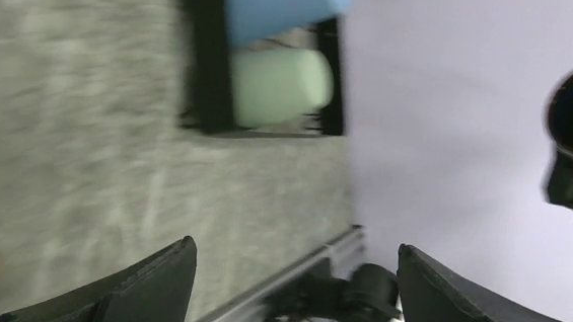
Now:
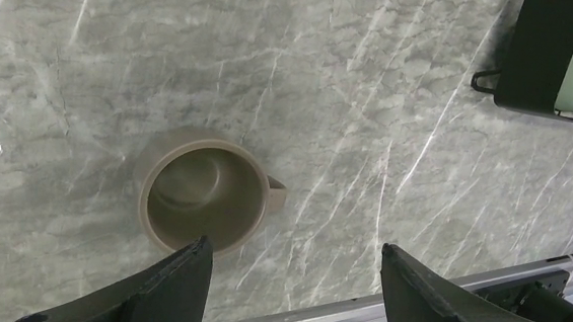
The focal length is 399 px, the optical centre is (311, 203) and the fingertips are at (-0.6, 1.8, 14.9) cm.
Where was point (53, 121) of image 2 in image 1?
out of view
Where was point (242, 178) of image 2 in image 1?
out of view
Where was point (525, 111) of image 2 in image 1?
[232, 136]
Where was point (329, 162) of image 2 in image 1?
[53, 225]
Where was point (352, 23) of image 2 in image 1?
[27, 90]
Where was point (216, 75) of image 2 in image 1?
out of view
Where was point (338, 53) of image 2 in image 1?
[22, 119]
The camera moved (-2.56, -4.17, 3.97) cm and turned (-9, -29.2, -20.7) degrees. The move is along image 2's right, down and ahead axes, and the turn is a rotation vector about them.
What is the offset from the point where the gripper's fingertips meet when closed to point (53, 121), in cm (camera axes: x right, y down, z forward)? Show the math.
Same point in image 1: out of view, so can't triangulate
Depth by eye: about 19.9 cm
Right of the camera: about -13.1 cm
Down from the camera: about -4.2 cm
From the fingertips = (right, down, depth) - fingertips = (-13.1, -4.2, 19.9) - (-0.6, 1.8, 14.9) = (-12.5, -6.0, 5.0) cm
Between the fingers? no
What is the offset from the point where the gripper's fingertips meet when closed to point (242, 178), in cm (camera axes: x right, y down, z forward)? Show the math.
Same point in image 1: out of view, so can't triangulate
Depth by eye: about 22.9 cm
Right of the camera = (x - centre x) * depth / focal length = (242 - 311) * 22.9 / 399 = -4.0 cm
Down from the camera = (y - centre y) * depth / focal length = (178 - 203) * 22.9 / 399 = -1.4 cm
From the fingertips = (right, down, depth) - fingertips = (-4.0, -1.4, 22.9) - (-0.6, 1.8, 14.9) = (-3.4, -3.2, 8.0) cm
Between the fingers? no
